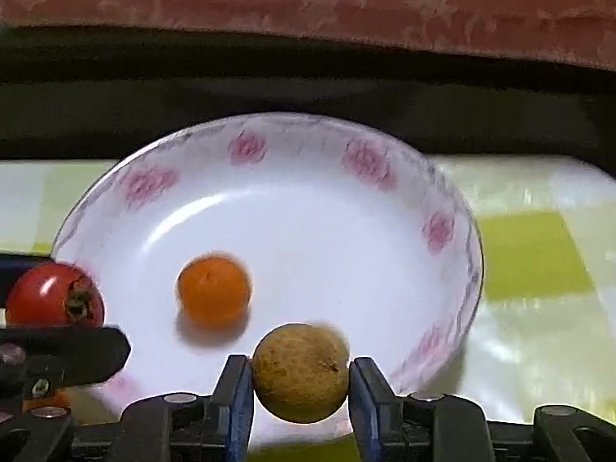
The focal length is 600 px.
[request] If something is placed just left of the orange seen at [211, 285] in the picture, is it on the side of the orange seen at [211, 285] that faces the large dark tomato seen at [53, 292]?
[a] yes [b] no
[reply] a
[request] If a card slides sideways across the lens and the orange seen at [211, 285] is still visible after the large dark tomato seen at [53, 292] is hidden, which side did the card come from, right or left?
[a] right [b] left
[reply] b
